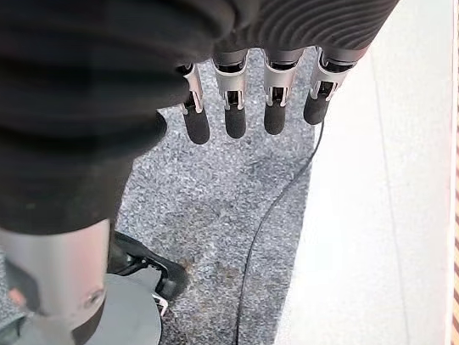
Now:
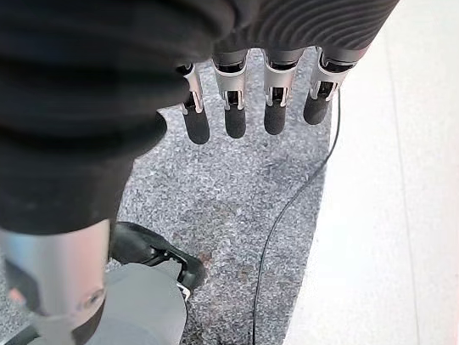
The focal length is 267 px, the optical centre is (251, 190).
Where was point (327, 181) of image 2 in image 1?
[313, 178]
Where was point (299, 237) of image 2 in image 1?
[286, 237]
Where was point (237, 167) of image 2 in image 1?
[219, 166]
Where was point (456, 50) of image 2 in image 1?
[435, 46]
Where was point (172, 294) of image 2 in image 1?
[145, 308]
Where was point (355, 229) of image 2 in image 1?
[342, 226]
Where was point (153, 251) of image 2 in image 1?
[129, 258]
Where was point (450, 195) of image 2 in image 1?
[433, 190]
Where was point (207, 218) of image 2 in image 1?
[189, 221]
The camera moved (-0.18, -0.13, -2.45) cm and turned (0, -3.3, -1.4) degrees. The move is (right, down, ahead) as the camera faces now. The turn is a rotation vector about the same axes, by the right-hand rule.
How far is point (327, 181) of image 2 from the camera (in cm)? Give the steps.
Match in image 1: (313, 178)
Lens distortion: small
Without the rotation = (313, 178) rotated by (0, 3.3, 1.4) degrees = (330, 180)
Disparity in x = 330 - 327 = 3 px, too small to triangulate
Estimated depth ~ 62.7 cm
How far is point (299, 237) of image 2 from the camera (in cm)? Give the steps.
Match in image 1: (286, 237)
Lens distortion: small
Without the rotation = (286, 237) rotated by (0, 3.3, 1.4) degrees = (301, 238)
Disparity in x = 301 - 299 = 2 px, too small to triangulate
Estimated depth ~ 58.3 cm
